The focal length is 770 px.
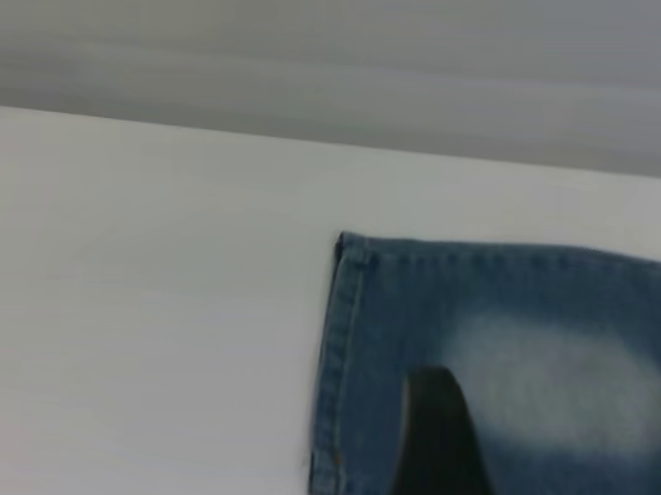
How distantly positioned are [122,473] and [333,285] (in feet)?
0.62

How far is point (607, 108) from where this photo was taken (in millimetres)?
658

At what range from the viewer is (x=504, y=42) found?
0.60 meters

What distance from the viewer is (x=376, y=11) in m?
0.57

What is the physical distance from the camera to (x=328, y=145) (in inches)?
24.23

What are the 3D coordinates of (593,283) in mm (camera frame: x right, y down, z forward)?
(195, 27, 580)

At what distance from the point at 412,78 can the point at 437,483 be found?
1.842ft

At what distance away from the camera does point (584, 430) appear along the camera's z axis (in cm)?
51.2

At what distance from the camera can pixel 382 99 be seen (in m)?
0.65

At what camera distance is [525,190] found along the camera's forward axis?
627 millimetres

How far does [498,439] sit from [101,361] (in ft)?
0.85

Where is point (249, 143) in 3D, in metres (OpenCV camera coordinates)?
(-0.064, -0.082, 0.603)

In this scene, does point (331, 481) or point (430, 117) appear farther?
point (430, 117)

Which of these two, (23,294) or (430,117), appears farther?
(430,117)

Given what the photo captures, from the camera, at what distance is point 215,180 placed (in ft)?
1.90

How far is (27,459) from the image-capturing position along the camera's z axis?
44.9 centimetres

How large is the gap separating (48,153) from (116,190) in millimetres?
58

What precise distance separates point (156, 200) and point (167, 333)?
10.8cm

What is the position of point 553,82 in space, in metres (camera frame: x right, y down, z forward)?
(0.180, -0.134, 0.631)

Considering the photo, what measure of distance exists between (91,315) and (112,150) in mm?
139

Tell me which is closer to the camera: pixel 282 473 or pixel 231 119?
pixel 282 473
